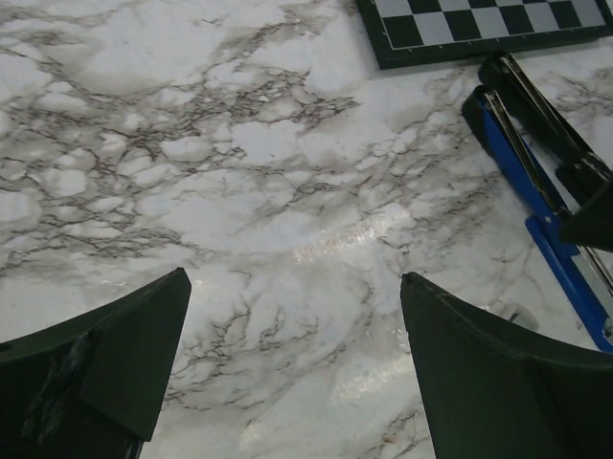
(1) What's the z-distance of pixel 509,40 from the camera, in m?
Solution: 0.391 meters.
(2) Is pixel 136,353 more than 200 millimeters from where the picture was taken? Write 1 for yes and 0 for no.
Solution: 0
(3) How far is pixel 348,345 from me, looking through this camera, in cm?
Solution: 30.5 centimeters.
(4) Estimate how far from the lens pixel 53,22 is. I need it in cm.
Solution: 30.8 centimeters.
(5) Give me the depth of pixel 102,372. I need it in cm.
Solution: 8.9 centimeters.
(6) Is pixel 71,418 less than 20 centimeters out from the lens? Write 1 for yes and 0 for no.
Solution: 1
